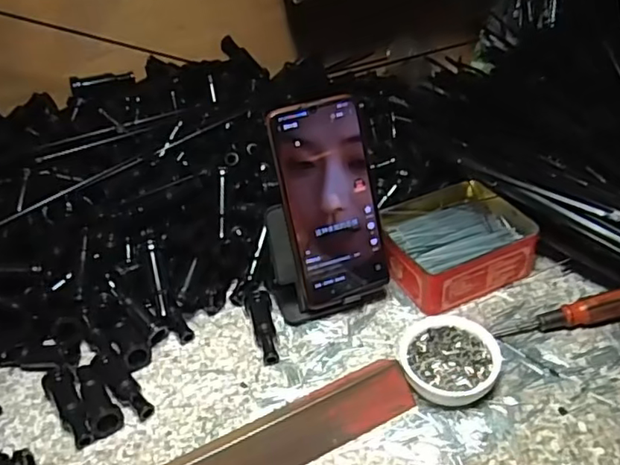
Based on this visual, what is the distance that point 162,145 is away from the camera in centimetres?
61.3

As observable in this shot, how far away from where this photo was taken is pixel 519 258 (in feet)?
1.705

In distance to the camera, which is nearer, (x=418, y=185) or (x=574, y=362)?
(x=574, y=362)

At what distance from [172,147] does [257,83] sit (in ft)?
0.406

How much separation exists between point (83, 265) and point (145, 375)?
0.125 metres

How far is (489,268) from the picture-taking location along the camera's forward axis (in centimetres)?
51.0

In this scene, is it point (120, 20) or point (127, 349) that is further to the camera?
point (120, 20)

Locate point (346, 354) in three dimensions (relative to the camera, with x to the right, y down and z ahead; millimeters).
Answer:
(30, 100, 485)

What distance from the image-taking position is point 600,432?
41.4cm

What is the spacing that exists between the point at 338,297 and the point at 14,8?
0.433 m

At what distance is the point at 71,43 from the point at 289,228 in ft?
1.116

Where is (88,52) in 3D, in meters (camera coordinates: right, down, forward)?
(-0.238, -0.193, 0.634)

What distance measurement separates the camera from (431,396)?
17.25 inches

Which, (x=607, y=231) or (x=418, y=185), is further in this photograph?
(x=418, y=185)

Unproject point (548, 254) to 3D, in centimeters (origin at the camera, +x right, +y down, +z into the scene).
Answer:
(22.2, 2.0, 55.0)

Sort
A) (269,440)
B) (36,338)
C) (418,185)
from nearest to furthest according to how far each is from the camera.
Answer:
(269,440)
(36,338)
(418,185)

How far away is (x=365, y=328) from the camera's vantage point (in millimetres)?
507

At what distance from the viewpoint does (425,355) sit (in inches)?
18.11

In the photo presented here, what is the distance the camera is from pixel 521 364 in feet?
1.520

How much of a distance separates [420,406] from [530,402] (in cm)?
8.0

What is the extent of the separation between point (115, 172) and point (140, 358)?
0.185 meters

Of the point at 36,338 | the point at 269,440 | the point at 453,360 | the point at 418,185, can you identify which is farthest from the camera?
the point at 418,185

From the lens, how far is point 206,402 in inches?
18.01
